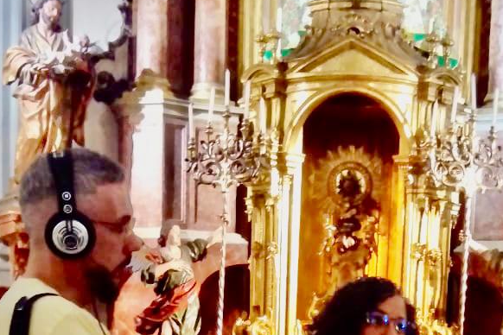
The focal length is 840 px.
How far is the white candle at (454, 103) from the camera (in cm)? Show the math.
Opposite edges: (458, 86), (452, 126)
Real size: about 29.3 cm
Size in the image = sqrt((458 - 452)^2 + (126 - 86)^2) = 40 px
Distance = focal length * real size / size in the image = 840 * 29.3 / 40 = 615.3 cm
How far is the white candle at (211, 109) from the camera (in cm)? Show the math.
Opposite edges: (212, 86), (210, 126)
Real size: about 29.3 cm
Size in the image = sqrt((212 - 210)^2 + (126 - 86)^2) = 40 px
Distance = focal length * real size / size in the image = 840 * 29.3 / 40 = 615.3 cm
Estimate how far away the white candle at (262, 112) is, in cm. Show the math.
Opposite edges: (262, 97), (262, 133)
Real size: about 26.3 cm
Size in the image = 133 - 97 = 36 px
Distance = focal length * real size / size in the image = 840 * 26.3 / 36 = 613.7 cm
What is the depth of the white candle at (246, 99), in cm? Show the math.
Opposite edges: (246, 80), (245, 118)
Real size: about 27.6 cm
Size in the image = sqrt((246 - 245)^2 + (118 - 80)^2) = 38 px
Distance = focal length * real size / size in the image = 840 * 27.6 / 38 = 610.1 cm
